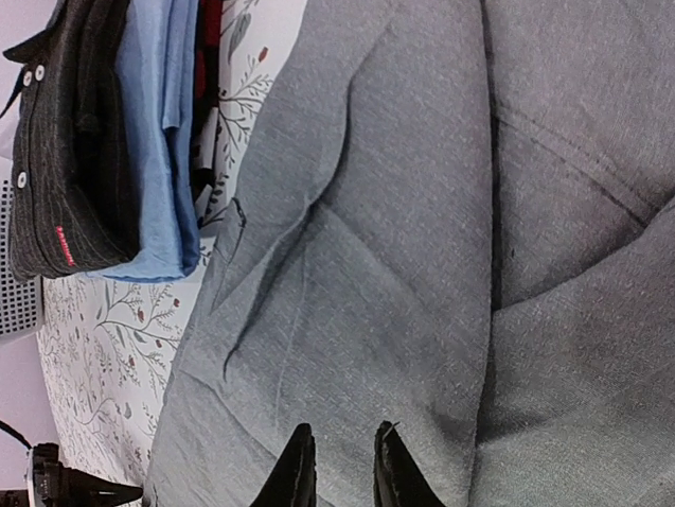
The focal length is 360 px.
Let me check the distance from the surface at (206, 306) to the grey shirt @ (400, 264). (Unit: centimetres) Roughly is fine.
12
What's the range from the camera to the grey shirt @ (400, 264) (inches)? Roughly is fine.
5
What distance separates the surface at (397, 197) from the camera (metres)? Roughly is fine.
0.12
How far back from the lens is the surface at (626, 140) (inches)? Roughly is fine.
3
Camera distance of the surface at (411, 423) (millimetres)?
118
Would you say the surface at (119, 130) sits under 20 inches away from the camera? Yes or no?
Yes.
